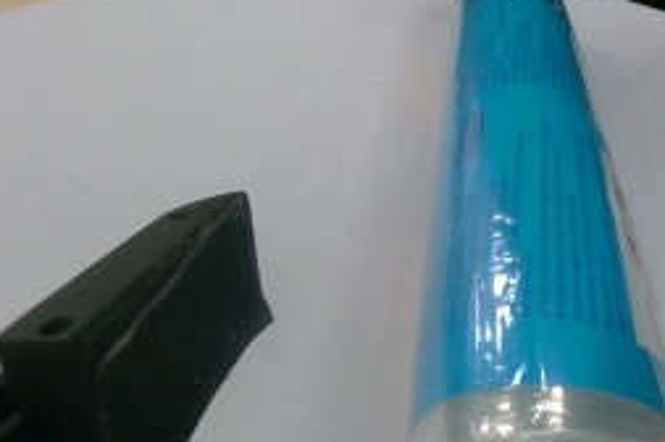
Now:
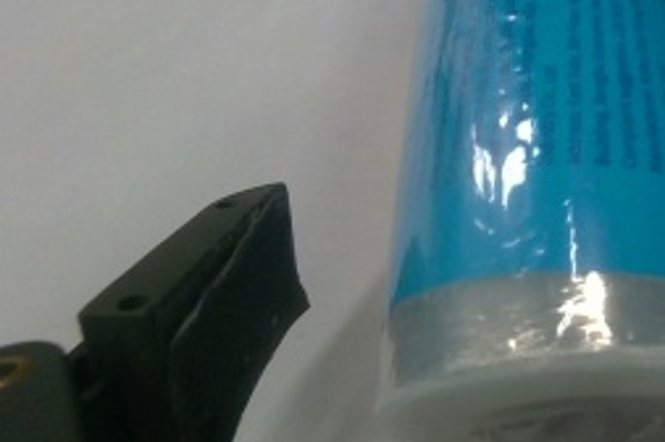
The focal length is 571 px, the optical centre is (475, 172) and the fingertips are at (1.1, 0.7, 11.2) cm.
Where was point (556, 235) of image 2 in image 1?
[532, 363]
